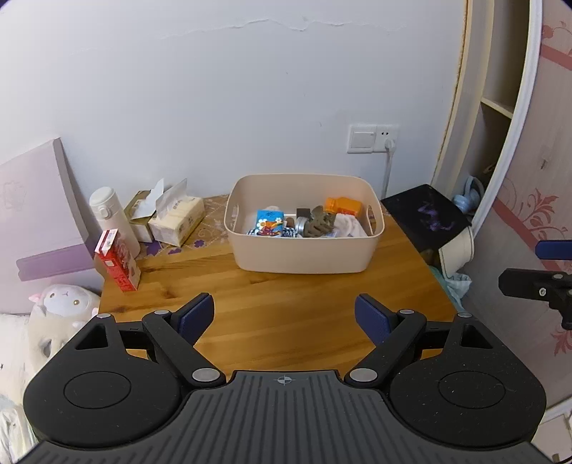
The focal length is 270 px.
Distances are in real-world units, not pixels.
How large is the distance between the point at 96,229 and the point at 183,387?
83.3 cm

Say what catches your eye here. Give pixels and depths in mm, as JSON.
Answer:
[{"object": "white flask", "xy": [111, 218], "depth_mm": 473}, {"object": "wooden desk", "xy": [286, 314], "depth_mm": 475}, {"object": "beige plastic bin", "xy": [304, 257], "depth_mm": 489}, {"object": "orange bottle", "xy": [343, 206], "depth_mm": 596}, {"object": "red carton", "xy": [120, 264], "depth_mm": 448}, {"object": "plush toy", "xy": [61, 303], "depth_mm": 508}]

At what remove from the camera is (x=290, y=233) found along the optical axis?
0.498 m

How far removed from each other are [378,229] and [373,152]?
38.8cm

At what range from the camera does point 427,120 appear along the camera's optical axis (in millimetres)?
746

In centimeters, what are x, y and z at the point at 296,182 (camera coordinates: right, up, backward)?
(2.8, 12.9, -61.1)

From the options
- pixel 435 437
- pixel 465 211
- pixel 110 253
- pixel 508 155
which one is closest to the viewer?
pixel 435 437

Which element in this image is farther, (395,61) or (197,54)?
(395,61)

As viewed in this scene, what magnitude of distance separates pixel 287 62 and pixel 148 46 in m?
0.329

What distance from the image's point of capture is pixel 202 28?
43.2 centimetres

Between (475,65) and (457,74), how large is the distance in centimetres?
8.3

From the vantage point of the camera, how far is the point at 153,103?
52.2 cm

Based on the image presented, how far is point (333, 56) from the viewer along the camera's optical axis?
21.72 inches

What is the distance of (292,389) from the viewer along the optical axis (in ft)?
0.189

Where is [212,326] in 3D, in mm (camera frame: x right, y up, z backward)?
(-130, -159, -456)

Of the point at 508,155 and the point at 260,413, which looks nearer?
the point at 260,413

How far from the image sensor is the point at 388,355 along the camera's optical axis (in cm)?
7.0

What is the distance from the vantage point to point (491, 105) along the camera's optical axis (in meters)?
0.621
